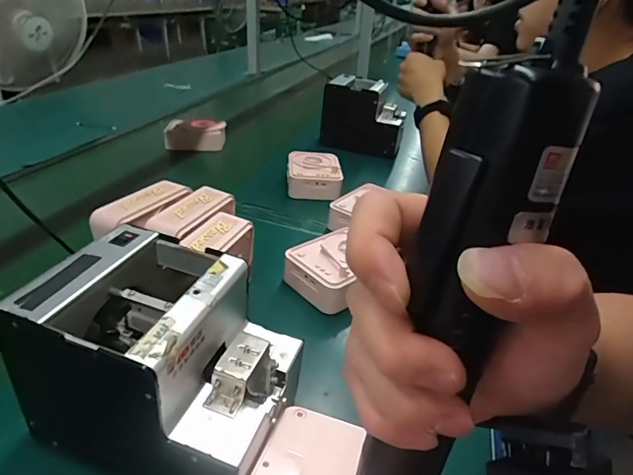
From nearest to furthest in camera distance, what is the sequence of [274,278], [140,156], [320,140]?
[274,278] → [320,140] → [140,156]

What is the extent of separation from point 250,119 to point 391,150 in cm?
45.8

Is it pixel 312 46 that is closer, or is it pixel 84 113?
pixel 84 113

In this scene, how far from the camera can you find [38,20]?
3.964 ft

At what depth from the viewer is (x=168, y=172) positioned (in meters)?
0.985

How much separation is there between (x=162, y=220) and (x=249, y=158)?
66.9 cm

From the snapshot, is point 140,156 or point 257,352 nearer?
point 257,352

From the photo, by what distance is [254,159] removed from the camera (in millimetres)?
1120

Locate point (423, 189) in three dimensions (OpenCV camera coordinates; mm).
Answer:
(246, -110, 984)

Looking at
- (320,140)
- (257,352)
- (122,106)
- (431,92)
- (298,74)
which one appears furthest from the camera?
(122,106)

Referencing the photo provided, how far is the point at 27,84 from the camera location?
4.444 ft

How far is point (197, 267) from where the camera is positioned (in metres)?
0.362

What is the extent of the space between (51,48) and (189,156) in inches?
27.99

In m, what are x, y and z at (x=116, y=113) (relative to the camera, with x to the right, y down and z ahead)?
(-0.780, -0.482, 1.675)

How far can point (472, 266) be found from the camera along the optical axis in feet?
0.394

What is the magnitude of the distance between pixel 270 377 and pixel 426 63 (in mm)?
680

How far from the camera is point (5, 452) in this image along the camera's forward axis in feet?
1.300

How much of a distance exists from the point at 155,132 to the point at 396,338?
1233 mm

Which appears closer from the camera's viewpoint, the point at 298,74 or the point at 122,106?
the point at 298,74

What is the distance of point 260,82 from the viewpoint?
1708mm

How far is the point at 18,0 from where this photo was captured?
1210 millimetres

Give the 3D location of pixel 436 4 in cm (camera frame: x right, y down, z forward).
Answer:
(22.4, -43.4, 80.4)

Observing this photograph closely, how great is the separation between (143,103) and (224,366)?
5.217 ft
